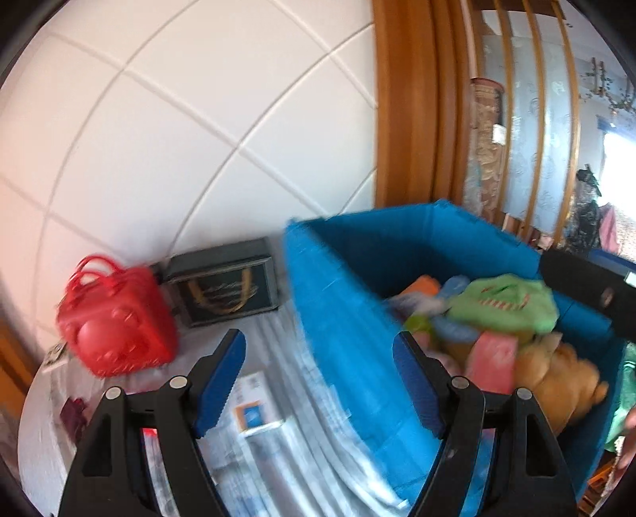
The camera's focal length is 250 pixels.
(1) Range to the point at (x=453, y=177), in millimeters? No need to be exact. Format: JSON
Solution: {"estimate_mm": 861}
(2) Which is nearer to the camera, would you say: the blue bin at (x=358, y=318) or the green cloth at (x=501, y=302)? Format: JSON
Solution: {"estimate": "blue bin"}
(3) Which is farther away in this picture, the point at (x=134, y=223) or the pink box at (x=493, y=366)? Format: JSON
Solution: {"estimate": "point at (x=134, y=223)"}
(4) Between the red toy bag at (x=115, y=322) and the dark box at (x=227, y=286), which is at greater depth? Format: JSON
Solution: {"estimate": "dark box"}
(5) Estimate depth: the striped table cover at (x=286, y=457). Give it in millimeters. No need to be exact. Format: JSON
Solution: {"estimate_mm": 332}
(6) Estimate the distance between the camera and the blue label at (x=251, y=410). Give it in millimeters. No need to be exact. Format: JSON
Solution: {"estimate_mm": 397}
(7) Looking at this photo, what's the depth of the point at (x=278, y=84), in millimeters? No need to be exact. Format: JSON
Solution: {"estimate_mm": 528}
(8) The point at (x=409, y=432) — depth, in millimeters? No need to be exact. Format: JSON
Solution: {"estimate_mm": 165}
